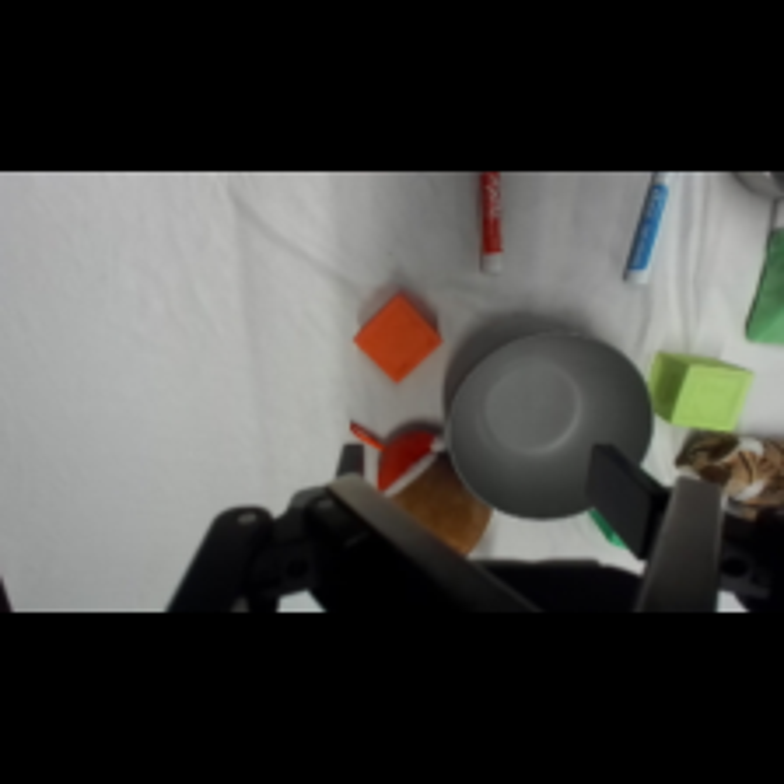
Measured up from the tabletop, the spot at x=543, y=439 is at 0 in.
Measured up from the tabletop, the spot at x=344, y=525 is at 13 in.
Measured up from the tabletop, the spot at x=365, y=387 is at 0 in.
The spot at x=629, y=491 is 12 in above the tabletop.
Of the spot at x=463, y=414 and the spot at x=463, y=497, the spot at x=463, y=414 is lower.
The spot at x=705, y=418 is 2 in above the tabletop.
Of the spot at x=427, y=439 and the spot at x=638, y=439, the spot at x=427, y=439 is lower.
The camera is 16 in above the tabletop.
